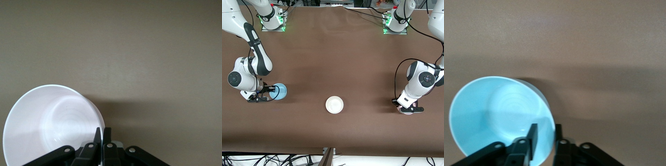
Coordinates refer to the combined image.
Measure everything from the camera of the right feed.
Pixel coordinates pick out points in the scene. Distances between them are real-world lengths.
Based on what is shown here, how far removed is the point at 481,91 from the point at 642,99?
194 millimetres

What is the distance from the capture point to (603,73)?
0.164m

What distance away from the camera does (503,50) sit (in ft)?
0.549

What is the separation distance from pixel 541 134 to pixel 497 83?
8.3 centimetres

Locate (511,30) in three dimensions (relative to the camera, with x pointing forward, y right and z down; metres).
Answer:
(0.162, -0.053, -0.064)

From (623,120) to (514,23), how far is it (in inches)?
7.24

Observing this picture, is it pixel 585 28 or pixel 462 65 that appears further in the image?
pixel 462 65

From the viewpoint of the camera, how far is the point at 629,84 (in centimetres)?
16.4

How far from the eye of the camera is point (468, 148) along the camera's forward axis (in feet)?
0.485

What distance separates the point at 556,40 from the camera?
0.525ft

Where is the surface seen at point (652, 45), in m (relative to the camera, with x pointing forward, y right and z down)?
(0.153, 0.111, -0.044)

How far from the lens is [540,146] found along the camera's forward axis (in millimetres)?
159

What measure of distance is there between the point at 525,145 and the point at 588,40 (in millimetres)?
130

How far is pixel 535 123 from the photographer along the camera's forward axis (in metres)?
0.175

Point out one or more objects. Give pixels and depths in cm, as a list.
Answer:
- blue bowl [499,110]: 17.4 cm

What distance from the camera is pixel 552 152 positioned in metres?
0.196
